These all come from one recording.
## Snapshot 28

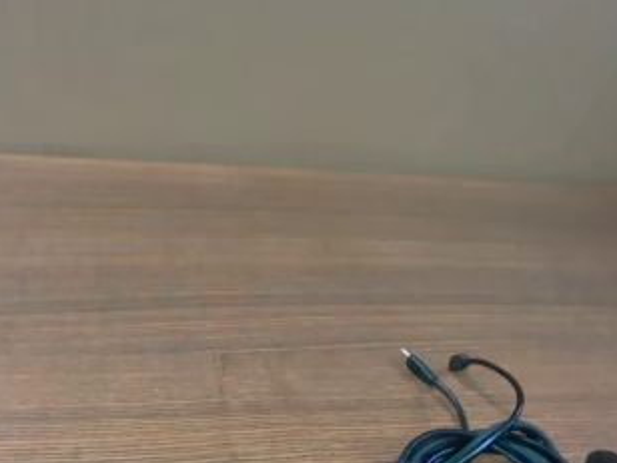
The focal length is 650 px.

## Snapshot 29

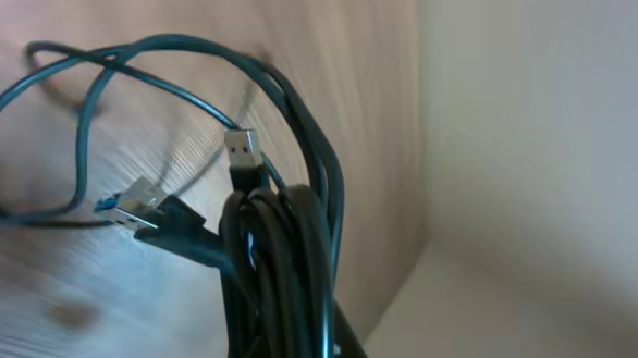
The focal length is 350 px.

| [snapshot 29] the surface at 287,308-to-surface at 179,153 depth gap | 19 centimetres. |
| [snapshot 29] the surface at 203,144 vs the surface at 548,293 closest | The surface at 203,144. |
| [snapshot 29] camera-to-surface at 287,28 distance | 29 centimetres. |
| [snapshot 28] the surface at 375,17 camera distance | 60 centimetres. |
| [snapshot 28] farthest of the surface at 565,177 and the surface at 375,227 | The surface at 565,177. |
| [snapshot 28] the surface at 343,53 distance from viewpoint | 61 centimetres. |
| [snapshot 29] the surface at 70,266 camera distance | 23 centimetres. |
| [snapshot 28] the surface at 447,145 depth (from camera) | 69 centimetres. |
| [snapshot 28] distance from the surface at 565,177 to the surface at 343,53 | 31 centimetres. |
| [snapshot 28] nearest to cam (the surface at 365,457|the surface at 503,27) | The surface at 365,457. |
